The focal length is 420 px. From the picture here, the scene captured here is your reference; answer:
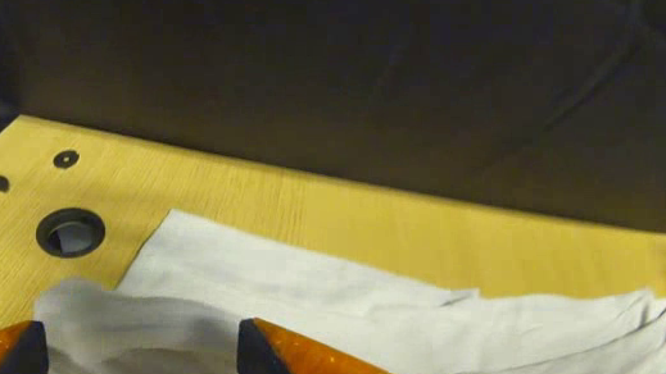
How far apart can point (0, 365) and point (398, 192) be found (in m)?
0.341

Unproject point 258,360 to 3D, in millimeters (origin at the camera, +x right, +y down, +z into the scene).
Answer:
(-20, 70, 135)

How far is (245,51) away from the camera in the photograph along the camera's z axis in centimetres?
23.0

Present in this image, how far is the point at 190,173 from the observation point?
1.072 ft

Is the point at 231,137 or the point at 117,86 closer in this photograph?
the point at 117,86

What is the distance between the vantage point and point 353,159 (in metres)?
0.335

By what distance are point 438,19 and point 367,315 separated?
0.687ft

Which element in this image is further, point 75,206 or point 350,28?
point 75,206

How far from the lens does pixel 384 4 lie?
197 mm

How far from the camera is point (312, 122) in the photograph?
0.965 ft

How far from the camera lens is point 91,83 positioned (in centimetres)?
25.6

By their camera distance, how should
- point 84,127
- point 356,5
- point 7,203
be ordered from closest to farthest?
1. point 356,5
2. point 7,203
3. point 84,127

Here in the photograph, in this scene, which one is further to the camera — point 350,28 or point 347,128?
point 347,128

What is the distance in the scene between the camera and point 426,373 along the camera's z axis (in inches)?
9.90

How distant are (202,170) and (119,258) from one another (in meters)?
0.115

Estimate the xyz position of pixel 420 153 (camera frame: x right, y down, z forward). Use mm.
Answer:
(70, -27, 319)

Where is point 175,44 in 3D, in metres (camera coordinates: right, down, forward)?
(-0.091, -0.100, 0.223)

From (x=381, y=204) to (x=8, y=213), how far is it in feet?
1.025

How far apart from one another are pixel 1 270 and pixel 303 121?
0.248 m

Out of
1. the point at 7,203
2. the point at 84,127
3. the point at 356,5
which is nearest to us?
the point at 356,5

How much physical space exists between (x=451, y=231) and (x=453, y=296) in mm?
76

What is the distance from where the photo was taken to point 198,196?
313mm

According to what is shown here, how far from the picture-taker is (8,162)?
10.71 inches
